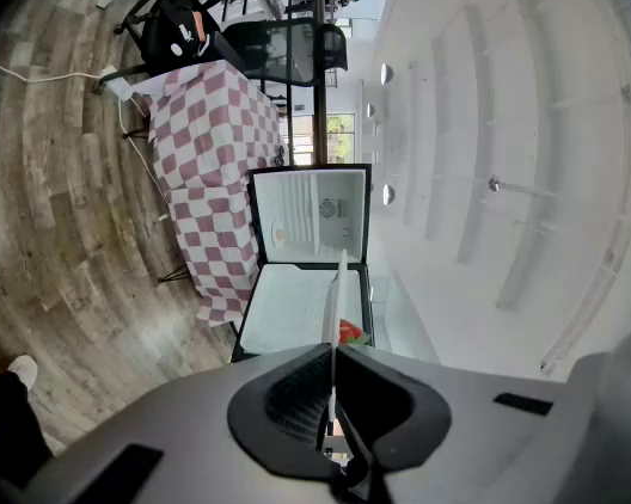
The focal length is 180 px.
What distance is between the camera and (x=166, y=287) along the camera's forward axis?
101.8 cm

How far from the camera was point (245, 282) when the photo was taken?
0.73 meters

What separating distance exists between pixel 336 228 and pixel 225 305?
66.9 cm

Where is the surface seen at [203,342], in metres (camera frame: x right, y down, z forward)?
(-0.978, 0.765, 1.341)

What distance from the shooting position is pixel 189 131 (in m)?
0.52

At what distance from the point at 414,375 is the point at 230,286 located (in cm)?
81.7

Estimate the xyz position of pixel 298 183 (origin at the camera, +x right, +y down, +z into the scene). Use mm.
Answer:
(-85, -327, 833)

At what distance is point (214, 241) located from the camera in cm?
67.5

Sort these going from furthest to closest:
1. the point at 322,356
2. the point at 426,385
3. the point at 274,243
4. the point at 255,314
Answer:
the point at 274,243, the point at 255,314, the point at 322,356, the point at 426,385

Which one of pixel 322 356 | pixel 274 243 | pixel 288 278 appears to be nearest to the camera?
pixel 322 356

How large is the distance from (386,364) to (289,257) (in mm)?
752

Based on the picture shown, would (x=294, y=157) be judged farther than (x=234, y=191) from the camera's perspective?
Yes

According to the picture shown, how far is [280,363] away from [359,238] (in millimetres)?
698

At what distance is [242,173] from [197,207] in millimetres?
207

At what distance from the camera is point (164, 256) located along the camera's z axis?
100.2 cm

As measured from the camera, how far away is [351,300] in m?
0.61

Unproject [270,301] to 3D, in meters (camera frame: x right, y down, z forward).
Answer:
(-0.166, 0.181, 0.643)

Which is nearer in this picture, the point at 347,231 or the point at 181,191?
the point at 181,191

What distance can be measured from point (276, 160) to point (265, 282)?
0.70m

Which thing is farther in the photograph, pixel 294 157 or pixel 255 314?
pixel 294 157

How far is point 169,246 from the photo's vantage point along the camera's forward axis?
103.9 cm

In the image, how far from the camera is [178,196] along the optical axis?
0.61 meters

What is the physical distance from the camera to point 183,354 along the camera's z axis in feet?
3.59
